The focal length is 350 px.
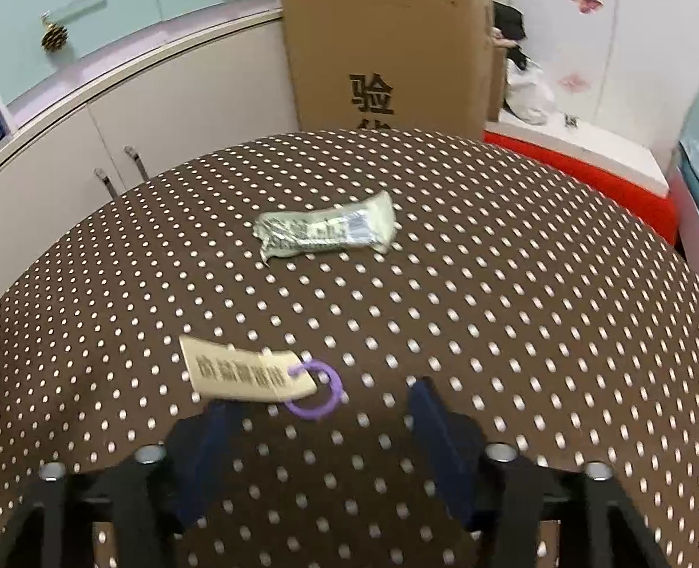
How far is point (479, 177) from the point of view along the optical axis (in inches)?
8.63

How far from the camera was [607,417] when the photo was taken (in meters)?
0.110

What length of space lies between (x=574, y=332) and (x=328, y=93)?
0.830 m

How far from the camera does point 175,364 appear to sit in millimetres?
142

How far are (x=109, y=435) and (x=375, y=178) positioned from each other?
0.211 metres

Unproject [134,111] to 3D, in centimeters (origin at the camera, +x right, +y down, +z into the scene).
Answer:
(-38.5, -32.1, 50.0)

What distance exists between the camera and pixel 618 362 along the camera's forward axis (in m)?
0.125

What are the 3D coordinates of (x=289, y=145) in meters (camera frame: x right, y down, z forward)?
(-0.047, -0.110, 0.263)

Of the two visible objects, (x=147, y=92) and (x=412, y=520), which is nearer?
(x=412, y=520)

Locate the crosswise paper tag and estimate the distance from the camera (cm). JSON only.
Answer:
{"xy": [244, 375], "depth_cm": 12.2}

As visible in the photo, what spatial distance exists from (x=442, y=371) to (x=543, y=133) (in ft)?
3.711

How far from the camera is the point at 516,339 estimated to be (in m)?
0.140

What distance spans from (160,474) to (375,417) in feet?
0.261

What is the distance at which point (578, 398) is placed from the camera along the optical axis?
11.8cm

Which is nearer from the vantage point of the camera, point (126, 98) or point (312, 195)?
point (312, 195)

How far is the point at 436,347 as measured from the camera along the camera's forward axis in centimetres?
14.1

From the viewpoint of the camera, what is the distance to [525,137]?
0.977 m

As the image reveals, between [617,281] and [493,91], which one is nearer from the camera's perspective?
[617,281]
